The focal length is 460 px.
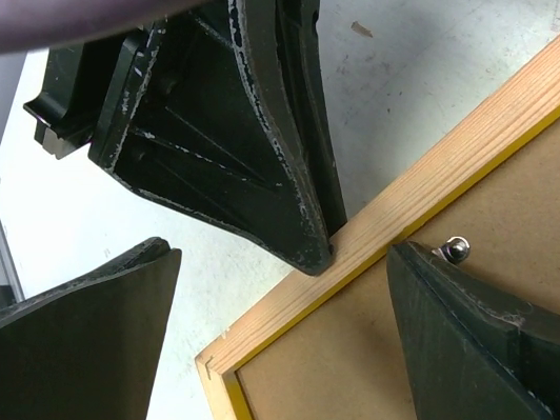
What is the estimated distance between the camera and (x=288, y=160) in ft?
0.441

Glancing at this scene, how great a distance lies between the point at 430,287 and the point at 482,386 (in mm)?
31

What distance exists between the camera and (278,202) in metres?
0.148

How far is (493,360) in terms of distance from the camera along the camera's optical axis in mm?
77

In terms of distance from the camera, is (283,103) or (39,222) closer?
(283,103)

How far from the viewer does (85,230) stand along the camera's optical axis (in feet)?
1.157

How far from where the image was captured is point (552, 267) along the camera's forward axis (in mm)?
123

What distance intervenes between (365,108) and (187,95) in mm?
77

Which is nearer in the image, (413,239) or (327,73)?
(413,239)

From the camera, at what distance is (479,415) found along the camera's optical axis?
0.272 ft

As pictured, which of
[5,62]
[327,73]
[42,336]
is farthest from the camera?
[5,62]

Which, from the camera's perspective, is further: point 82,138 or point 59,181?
point 59,181

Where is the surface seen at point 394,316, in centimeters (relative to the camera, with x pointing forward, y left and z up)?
(15.5, -3.9, -3.6)

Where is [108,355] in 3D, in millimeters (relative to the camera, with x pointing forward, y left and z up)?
(99, 36, -31)

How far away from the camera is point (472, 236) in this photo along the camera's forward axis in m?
0.139

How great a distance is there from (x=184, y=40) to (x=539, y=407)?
0.112m

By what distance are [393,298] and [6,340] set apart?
11.1cm

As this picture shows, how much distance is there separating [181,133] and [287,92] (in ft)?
0.116

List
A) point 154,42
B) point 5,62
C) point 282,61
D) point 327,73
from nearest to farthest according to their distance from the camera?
1. point 154,42
2. point 282,61
3. point 327,73
4. point 5,62

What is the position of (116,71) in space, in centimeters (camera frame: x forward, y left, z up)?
(12.3, 4.4, 3.8)

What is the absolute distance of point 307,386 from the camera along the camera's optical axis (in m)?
0.180

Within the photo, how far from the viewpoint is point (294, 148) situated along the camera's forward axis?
135 millimetres

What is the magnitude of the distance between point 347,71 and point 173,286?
0.110m
